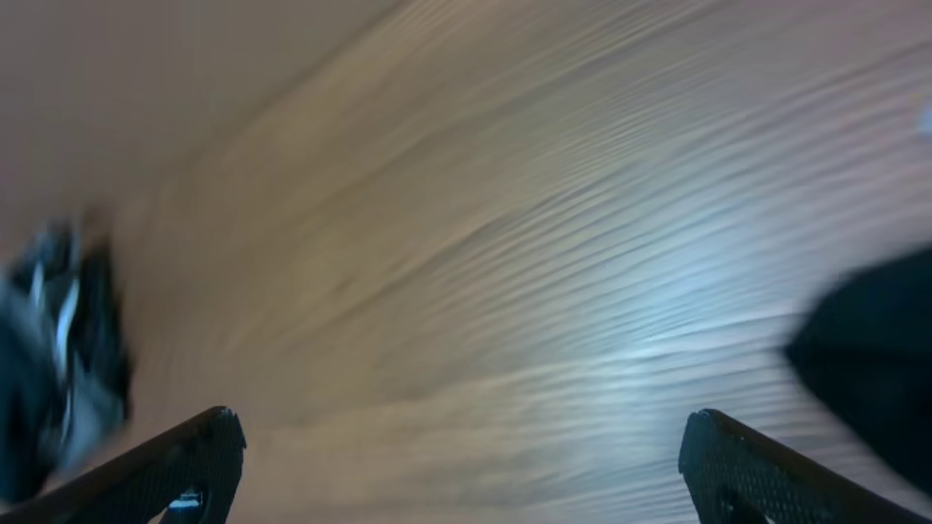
[INFO] the black cloth at [859, 350] lateral displacement: 21.0cm to the right.
[INFO] camera depth of the black cloth at [859, 350]: 24.8cm.
